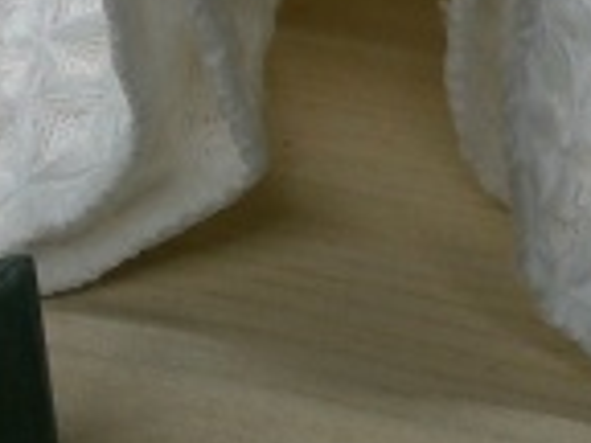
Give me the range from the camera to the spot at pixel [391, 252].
0.108 m, roughly.
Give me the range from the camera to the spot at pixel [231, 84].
0.093 m, roughly.
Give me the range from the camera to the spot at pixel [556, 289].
0.100 m, roughly.
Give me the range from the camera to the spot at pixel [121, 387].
0.104 m, roughly.
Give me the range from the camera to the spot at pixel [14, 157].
0.113 m, roughly.
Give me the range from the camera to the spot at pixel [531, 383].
0.099 m, roughly.
